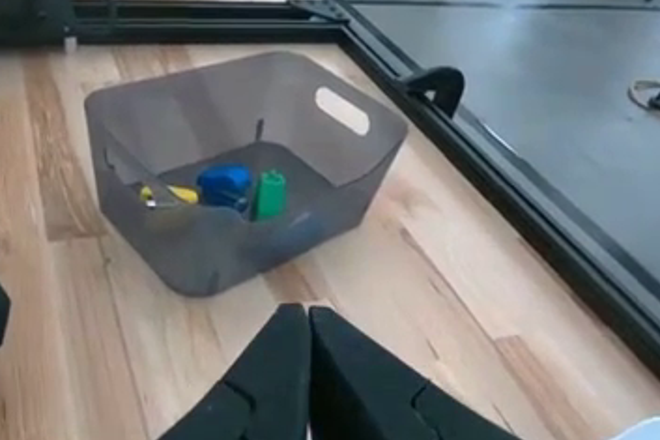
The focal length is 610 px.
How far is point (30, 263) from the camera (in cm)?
38.5
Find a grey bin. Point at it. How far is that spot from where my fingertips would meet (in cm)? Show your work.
Where the fingertips would meet: pixel (306, 330), depth: about 10.9 cm
Grey bin: pixel (225, 113), depth: about 48.9 cm
Forward = object depth - fingertip depth = 48.9 - 10.9 = 38.0 cm
Right of the fingertips: about -2.8 cm
Down from the fingertips: about -10.9 cm
Distance = sqrt(forward^2 + right^2 + down^2) = sqrt(38.0^2 + (-2.8)^2 + (-10.9)^2) = 39.6 cm
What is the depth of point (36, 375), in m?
0.325
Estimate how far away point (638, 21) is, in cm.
391.6
